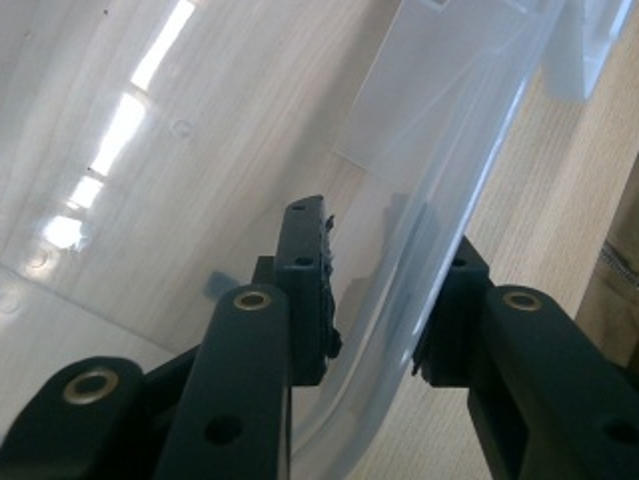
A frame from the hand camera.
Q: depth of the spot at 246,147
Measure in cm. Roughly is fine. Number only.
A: 16
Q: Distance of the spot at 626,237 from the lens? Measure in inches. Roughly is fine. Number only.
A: 8
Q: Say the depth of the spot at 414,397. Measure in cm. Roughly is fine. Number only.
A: 16
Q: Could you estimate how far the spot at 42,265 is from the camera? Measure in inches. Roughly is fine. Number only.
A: 6
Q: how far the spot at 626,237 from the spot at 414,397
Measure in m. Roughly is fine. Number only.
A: 0.13
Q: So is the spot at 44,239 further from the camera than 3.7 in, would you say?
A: yes
